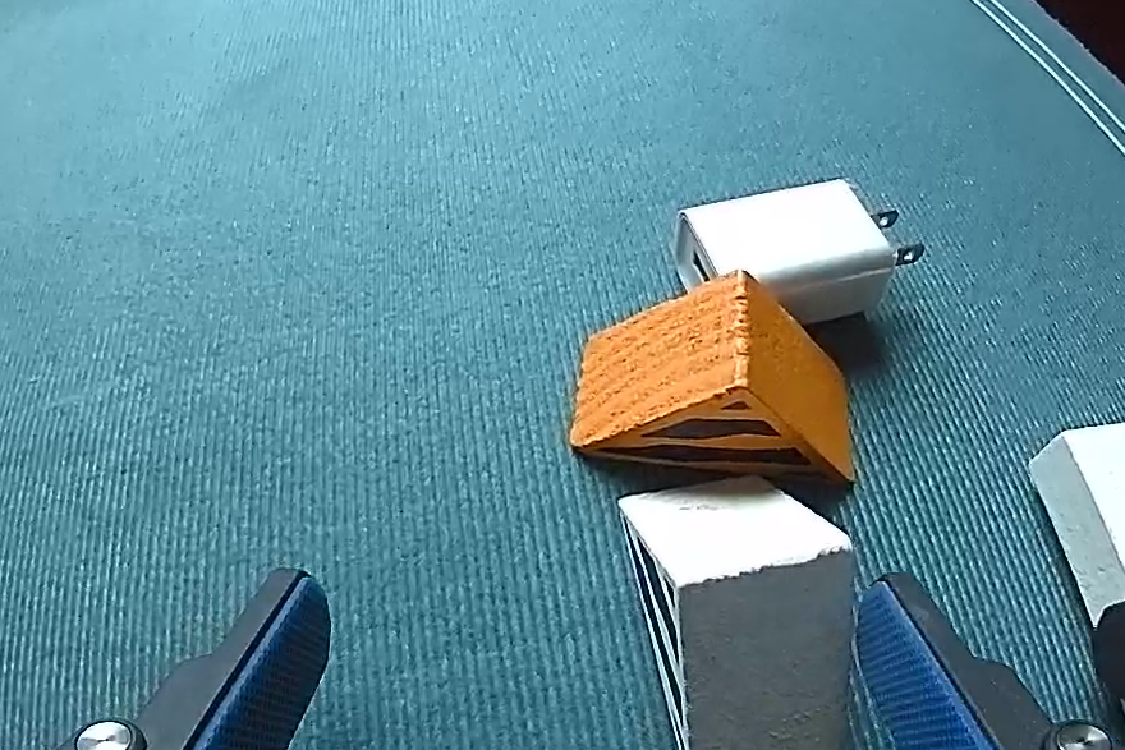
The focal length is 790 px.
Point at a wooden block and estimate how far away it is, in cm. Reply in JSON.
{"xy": [711, 382], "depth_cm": 13.8}
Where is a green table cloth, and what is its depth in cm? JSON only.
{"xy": [200, 239], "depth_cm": 18.9}
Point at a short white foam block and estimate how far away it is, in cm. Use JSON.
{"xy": [747, 584], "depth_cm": 11.3}
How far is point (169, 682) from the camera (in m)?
0.081
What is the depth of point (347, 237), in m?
0.192
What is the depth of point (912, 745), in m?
0.090
